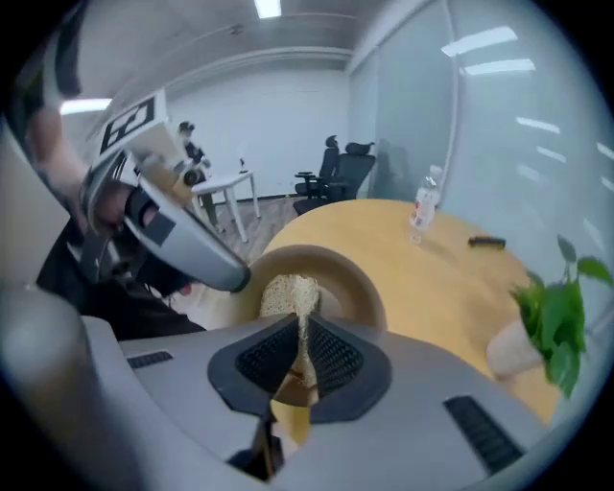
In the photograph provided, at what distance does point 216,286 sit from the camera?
0.276 feet

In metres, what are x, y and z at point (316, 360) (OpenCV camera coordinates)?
(0.007, 0.085, 0.088)

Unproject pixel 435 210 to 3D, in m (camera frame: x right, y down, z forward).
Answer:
(0.349, -0.090, 0.311)

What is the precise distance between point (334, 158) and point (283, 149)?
3.826 feet

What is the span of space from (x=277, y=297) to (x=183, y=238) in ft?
0.292

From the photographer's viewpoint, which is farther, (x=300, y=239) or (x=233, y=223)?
(x=233, y=223)

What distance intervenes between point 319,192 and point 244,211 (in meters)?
1.554

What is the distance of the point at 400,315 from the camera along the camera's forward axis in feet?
0.699

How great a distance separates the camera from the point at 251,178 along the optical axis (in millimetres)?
2109

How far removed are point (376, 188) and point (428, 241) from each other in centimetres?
161.6

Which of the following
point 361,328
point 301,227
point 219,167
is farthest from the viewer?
point 219,167

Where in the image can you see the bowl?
(346, 268)

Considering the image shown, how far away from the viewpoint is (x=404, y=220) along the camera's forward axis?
520 mm

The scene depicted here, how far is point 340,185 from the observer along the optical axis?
1.172 meters

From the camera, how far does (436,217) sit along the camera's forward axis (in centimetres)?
54.4

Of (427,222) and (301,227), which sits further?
(301,227)

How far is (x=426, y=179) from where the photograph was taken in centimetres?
30.3

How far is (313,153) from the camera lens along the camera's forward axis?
2.598m
